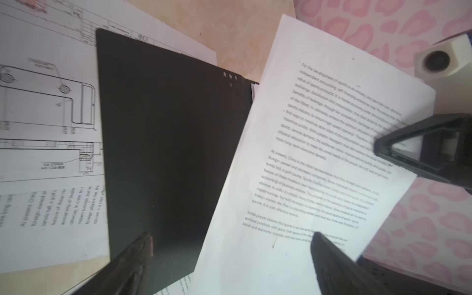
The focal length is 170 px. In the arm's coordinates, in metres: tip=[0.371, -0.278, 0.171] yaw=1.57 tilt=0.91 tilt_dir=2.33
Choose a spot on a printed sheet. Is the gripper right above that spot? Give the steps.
Printed sheet: at (306, 166)
Spot straight below the gripper: (142, 201)
Error right in the picture ≈ 0.104 m
Error up in the picture ≈ 0.041 m
Picture right, in the arm's axes = (cos(yaw), sin(yaw)) = (cos(1.57), sin(1.57)) = (0.001, 1.000)
Picture up, in the arm's axes = (-sin(yaw), cos(yaw)) = (-1.000, 0.001)
Move = error right * picture right + error up * picture up = 0.104 * (0.001, 1.000) + 0.041 * (-1.000, 0.001) = (-0.041, 0.104) m
New position = tip + move = (0.371, -0.278) + (-0.041, 0.104) = (0.330, -0.174) m
Length of the move = sqrt((-0.041)^2 + 0.104^2) = 0.112 m
Lined up (within 0.02 m)? 0.112 >= 0.02, so no
